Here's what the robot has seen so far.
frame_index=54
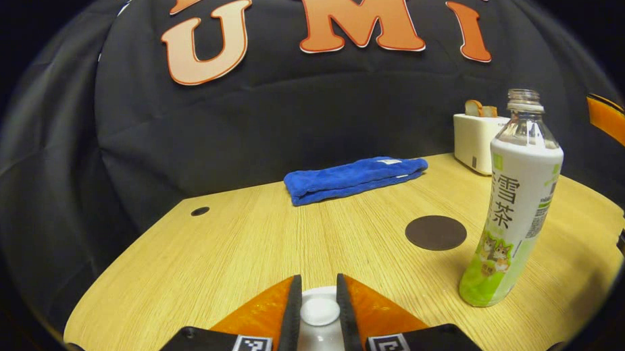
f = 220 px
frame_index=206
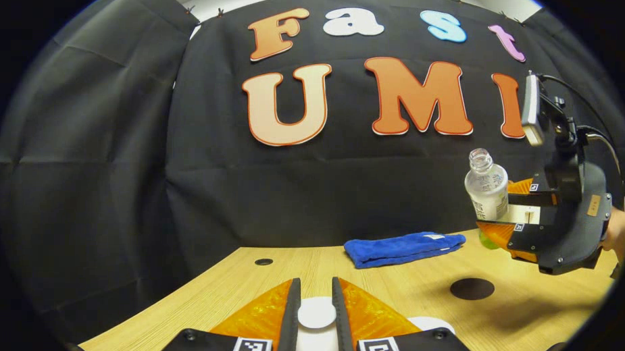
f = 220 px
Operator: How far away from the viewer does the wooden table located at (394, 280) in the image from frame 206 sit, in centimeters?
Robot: 41.8 centimeters
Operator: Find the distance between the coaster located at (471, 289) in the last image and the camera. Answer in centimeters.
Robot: 28.7 centimeters
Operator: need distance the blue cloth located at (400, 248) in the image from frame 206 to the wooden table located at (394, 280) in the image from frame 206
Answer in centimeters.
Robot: 14.6 centimeters
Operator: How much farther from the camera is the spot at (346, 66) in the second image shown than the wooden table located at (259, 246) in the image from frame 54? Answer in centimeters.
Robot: 32.0 centimeters
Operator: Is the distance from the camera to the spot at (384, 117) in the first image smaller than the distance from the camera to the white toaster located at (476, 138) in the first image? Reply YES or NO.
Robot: NO
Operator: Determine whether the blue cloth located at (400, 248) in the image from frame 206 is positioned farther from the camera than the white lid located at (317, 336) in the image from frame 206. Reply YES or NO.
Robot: YES
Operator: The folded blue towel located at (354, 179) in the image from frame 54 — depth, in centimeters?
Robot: 52.4 centimeters
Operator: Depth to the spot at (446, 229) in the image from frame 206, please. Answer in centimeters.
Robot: 65.0 centimeters
